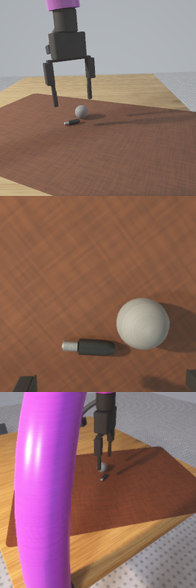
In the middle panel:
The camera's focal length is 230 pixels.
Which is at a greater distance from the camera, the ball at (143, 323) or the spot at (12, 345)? the spot at (12, 345)
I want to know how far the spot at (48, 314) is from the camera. 189 millimeters
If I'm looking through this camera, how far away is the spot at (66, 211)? 177 millimeters
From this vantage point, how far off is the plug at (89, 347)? 184 millimeters
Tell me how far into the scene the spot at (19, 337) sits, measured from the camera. 190 millimeters
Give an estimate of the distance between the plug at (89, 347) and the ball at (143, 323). 51 millimeters
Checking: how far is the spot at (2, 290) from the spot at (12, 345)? 48 millimeters
